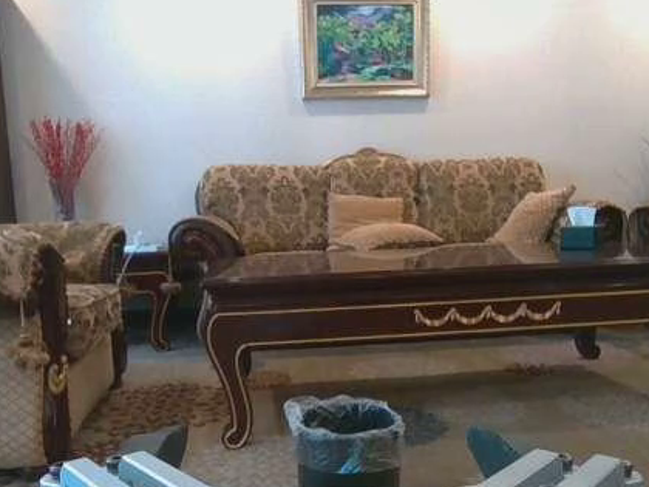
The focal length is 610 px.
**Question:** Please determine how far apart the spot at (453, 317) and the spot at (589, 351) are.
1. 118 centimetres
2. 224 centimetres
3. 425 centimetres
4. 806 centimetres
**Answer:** 1

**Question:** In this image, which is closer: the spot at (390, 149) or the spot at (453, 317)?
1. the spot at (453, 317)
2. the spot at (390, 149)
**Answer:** 1

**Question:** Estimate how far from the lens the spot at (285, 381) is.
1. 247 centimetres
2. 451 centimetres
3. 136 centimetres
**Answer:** 1

